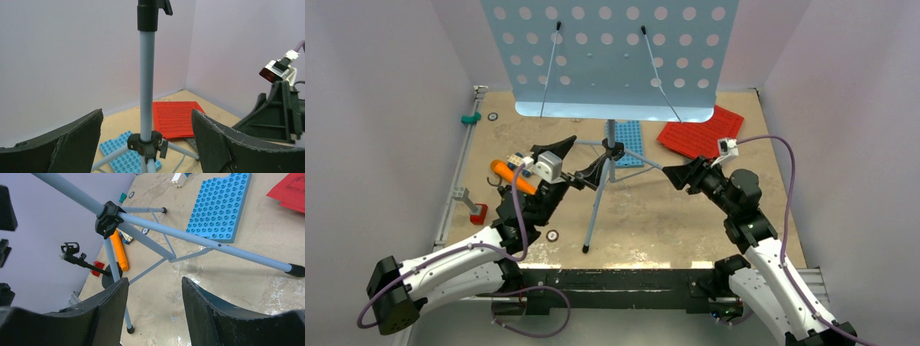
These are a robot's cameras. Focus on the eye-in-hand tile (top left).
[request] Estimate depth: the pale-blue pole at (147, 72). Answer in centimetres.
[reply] approximately 20.3 cm
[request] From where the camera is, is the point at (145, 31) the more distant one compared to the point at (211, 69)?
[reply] nope
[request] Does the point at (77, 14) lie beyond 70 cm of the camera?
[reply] nope
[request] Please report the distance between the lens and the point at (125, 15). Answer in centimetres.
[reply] approximately 62.8 cm
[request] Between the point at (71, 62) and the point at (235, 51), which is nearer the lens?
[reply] the point at (71, 62)
